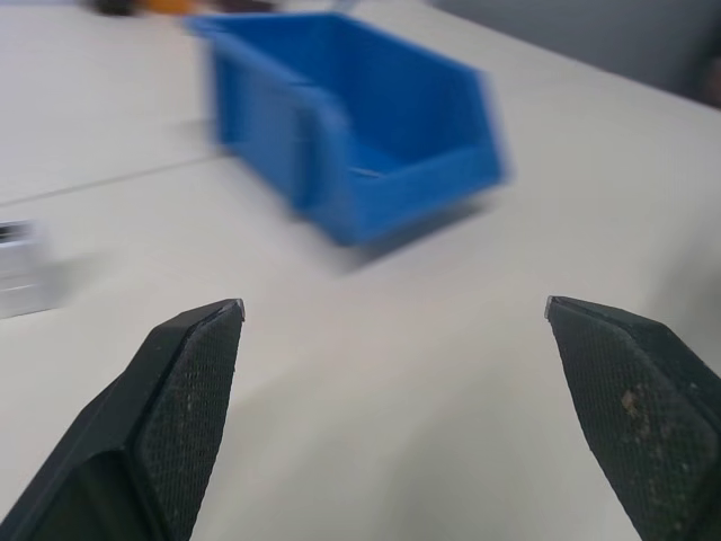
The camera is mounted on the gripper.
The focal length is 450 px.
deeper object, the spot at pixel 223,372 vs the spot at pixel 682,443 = The spot at pixel 223,372.
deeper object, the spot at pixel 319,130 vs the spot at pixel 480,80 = The spot at pixel 480,80.
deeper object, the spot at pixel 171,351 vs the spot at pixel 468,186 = The spot at pixel 468,186.
